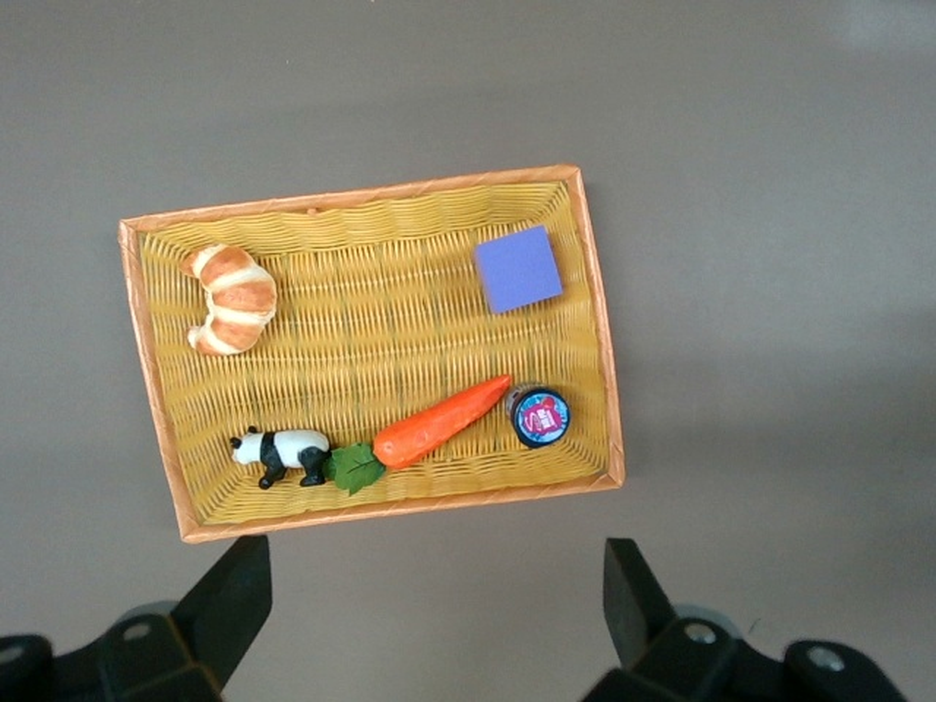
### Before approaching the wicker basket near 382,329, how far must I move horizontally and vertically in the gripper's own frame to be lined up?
You'd move 7.7 centimetres left and 5.5 centimetres up.

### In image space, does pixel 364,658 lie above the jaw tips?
No.

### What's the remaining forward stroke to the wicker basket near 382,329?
38.5 centimetres or so.

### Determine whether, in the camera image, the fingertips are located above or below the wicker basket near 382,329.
The fingertips appear below the wicker basket near 382,329 in the camera image.

